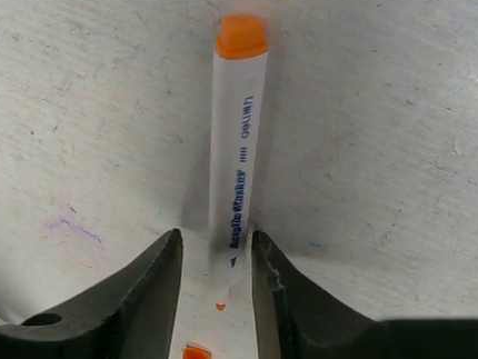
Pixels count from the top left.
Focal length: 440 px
Can you tell me the distance from the gripper's fingers to the uncapped pen seen at (x=237, y=143)? Report lengths in millimetres. Digits only.
46

